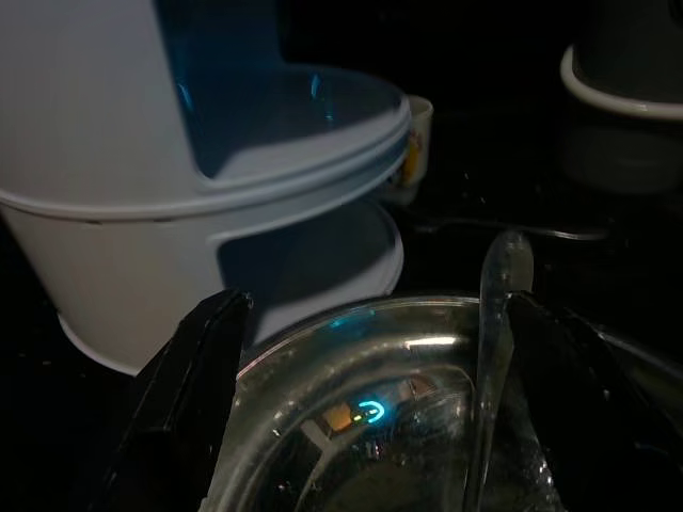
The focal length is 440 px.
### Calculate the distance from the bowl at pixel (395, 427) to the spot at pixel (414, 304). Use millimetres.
46 mm

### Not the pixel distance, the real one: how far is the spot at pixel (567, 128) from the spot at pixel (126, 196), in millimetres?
Estimated: 389 mm.

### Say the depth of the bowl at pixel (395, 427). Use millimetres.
I'd say 158 mm.

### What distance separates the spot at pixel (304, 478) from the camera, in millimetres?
The camera is 150 mm from the spot at pixel (304, 478).

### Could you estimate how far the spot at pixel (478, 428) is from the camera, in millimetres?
141 mm.

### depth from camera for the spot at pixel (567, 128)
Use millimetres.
Looks like 405 mm.

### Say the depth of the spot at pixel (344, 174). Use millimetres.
Its depth is about 194 mm.

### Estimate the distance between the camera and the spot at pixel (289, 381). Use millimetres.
160 mm from the camera.

